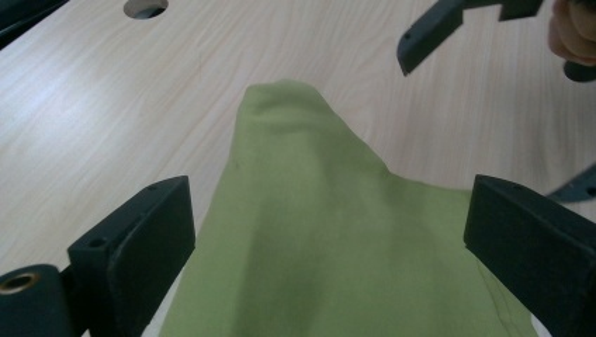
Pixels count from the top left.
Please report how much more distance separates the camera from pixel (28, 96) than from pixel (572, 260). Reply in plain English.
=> About 218 mm further away.
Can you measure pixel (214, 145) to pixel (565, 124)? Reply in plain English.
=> 317 mm
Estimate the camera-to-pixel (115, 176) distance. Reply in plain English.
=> Maybe 241 mm.
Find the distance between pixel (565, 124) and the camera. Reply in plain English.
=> Pixel (565, 124) sits about 278 mm away.
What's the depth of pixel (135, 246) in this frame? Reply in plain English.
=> Estimated at 65 mm.
